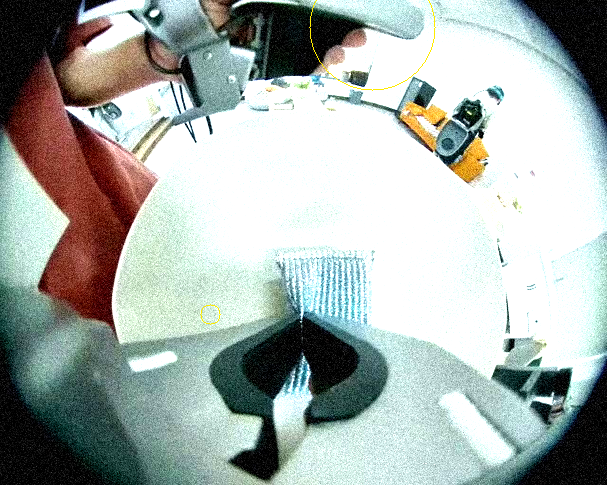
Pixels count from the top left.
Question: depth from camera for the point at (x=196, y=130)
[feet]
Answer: 5.1 ft

